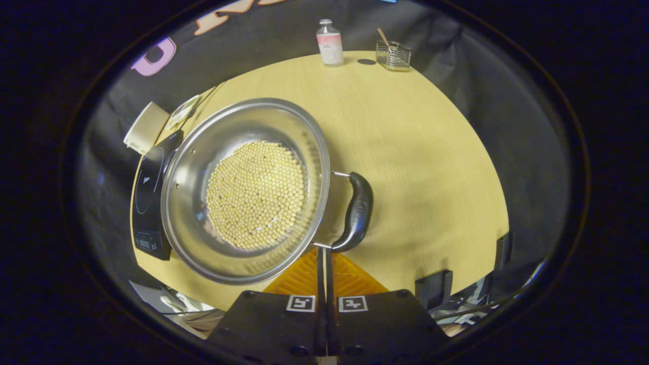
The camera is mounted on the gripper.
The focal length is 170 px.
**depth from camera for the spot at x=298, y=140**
0.223 m

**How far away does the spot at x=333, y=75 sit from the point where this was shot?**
0.317 m

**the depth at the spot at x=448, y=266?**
0.161 m

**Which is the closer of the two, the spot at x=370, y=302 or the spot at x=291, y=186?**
the spot at x=370, y=302

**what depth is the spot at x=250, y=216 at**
0.227 m

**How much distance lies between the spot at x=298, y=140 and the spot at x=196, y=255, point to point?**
0.257 m

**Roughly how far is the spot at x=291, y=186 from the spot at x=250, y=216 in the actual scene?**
0.084 m

